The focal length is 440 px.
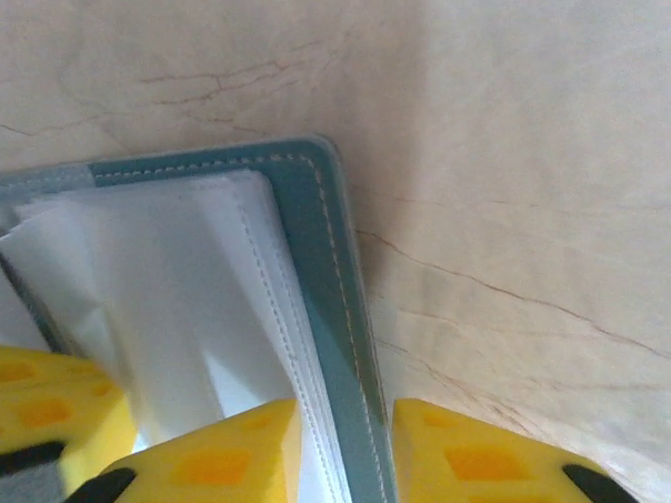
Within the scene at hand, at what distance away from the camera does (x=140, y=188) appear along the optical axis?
0.096 meters

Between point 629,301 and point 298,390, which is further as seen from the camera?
point 298,390

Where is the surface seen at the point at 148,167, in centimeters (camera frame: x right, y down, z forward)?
(-4.0, -1.8, 9.4)

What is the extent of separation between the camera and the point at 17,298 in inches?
4.71

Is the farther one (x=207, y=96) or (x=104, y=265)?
(x=104, y=265)

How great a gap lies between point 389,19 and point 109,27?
55mm

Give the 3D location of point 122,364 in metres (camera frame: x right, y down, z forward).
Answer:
(-0.056, 0.030, 0.114)

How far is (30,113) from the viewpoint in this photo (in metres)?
0.099

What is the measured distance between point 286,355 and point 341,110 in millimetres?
56

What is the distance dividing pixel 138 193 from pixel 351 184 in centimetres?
4.8

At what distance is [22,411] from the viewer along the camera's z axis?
9.0cm

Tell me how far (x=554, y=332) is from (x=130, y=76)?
3.85 inches

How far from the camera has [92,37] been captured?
8.6cm

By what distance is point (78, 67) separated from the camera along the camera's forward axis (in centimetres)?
9.0

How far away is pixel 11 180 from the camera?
108 millimetres

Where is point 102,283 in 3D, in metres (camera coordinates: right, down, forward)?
(-0.058, 0.008, 0.109)

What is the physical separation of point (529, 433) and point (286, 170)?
0.256 ft

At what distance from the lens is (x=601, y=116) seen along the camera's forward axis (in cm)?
6.6

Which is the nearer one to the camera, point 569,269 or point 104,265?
point 569,269

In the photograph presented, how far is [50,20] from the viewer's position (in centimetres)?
8.8

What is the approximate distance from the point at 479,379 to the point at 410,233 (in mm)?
36
